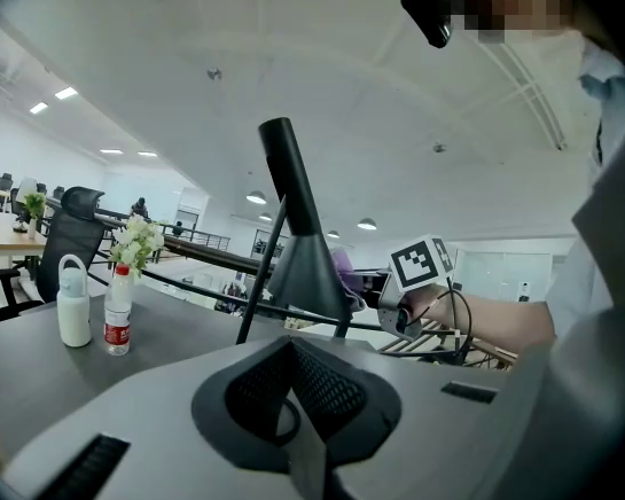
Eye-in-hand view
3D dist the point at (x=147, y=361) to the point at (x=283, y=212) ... 47.2 cm.
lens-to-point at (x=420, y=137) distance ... 242.6 cm.
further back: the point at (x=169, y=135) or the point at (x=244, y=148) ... The point at (x=244, y=148).
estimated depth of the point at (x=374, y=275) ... 28.2 cm.
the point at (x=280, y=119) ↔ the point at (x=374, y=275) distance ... 26.4 cm.
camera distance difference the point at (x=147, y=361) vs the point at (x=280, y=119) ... 8.7 cm.
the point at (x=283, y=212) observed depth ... 20.8 cm.
